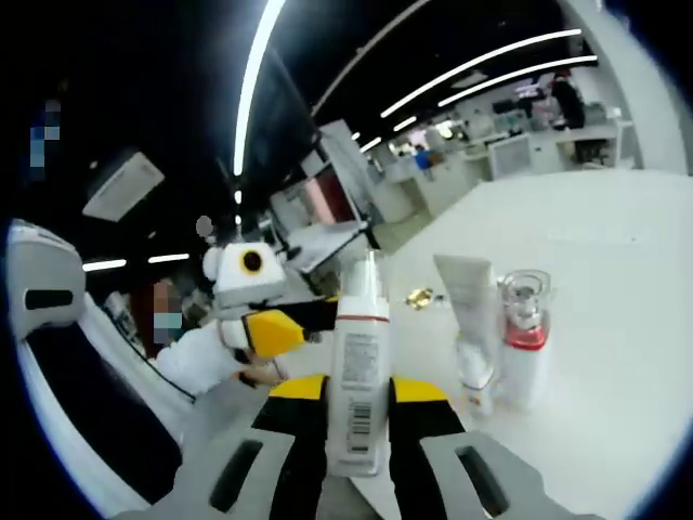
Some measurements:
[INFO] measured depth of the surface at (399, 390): 3.5 in
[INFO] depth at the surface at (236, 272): 8.0 in
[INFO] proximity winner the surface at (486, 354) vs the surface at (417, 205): The surface at (486, 354)
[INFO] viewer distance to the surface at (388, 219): 157.7 in
